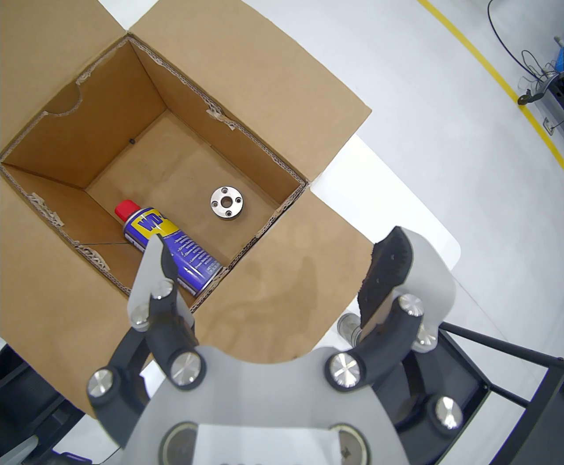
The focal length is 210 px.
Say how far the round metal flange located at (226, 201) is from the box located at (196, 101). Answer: 167 mm
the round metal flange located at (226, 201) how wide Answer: 57 mm
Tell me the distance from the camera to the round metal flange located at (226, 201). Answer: 387 mm
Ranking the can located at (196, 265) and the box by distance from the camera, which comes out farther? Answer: The can
